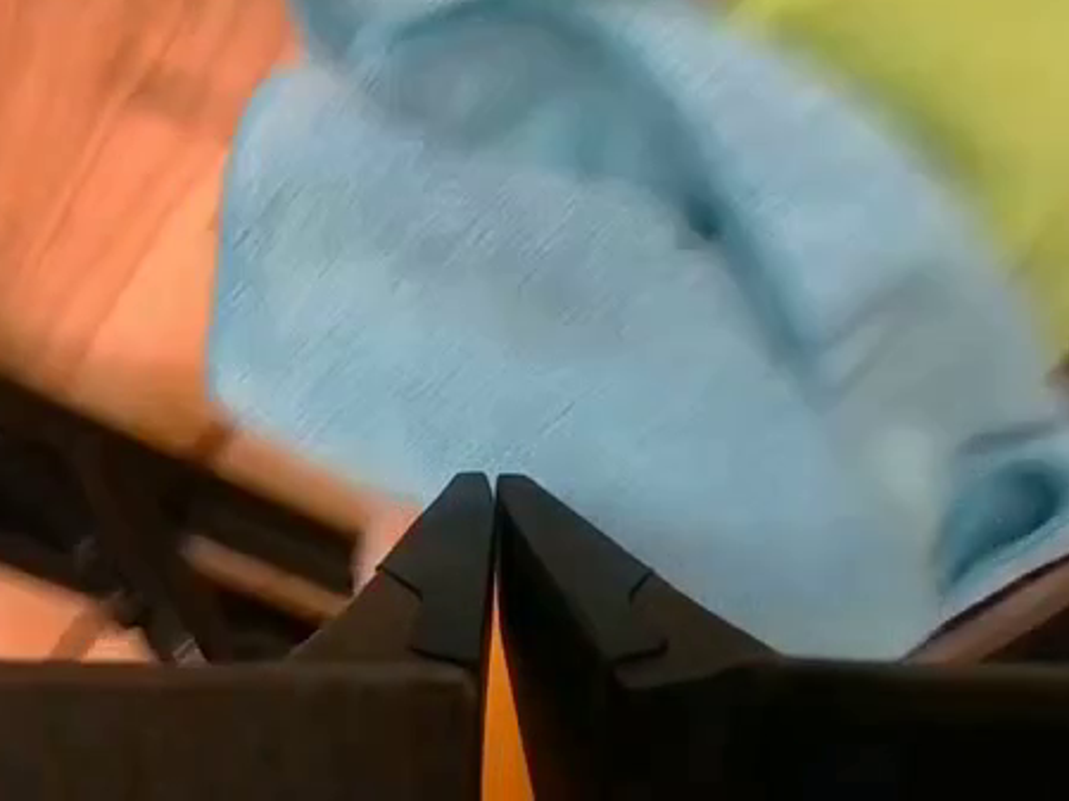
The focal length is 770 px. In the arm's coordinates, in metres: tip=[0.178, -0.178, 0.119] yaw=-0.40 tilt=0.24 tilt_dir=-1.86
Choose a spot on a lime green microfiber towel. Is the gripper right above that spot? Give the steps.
Lime green microfiber towel: pixel (1006, 41)
Going straight down, the gripper lands at: (474, 339)
Offset right in the picture ≈ 0.103 m
Offset up in the picture ≈ 0.049 m
Picture right, in the arm's axes = (cos(yaw), sin(yaw)) = (cos(-0.40), sin(-0.40)) = (0.921, -0.389)
Picture up, in the arm's axes = (-sin(yaw), cos(yaw)) = (0.389, 0.921)
Move = offset right · picture right + offset up · picture up = 0.103 · (0.921, -0.389) + 0.049 · (0.389, 0.921) = (0.114, 0.005) m
New position = tip + move = (0.178, -0.178) + (0.114, 0.005) = (0.292, -0.173) m
Distance to move = √(0.114² + 0.005²) = 0.114 m
Lined up (within 0.02 m)? 0.114 ≥ 0.02, so no
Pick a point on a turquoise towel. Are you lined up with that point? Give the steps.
Turquoise towel: pixel (604, 274)
Going straight down, the gripper lands at: (474, 339)
Offset right in the picture ≈ 0.027 m
Offset up in the picture ≈ 0.009 m
Picture right, in the arm's axes = (cos(yaw), sin(yaw)) = (cos(-0.40), sin(-0.40)) = (0.921, -0.389)
Picture up, in the arm's axes = (-sin(yaw), cos(yaw)) = (0.389, 0.921)
Move = offset right · picture right + offset up · picture up = 0.027 · (0.921, -0.389) + 0.009 · (0.389, 0.921) = (0.028, -0.002) m
New position = tip + move = (0.178, -0.178) + (0.028, -0.002) = (0.206, -0.180) m
Distance to move = √(0.028² + (-0.002)²) = 0.028 m
Lined up (within 0.02 m)? 0.028 ≥ 0.02, so no
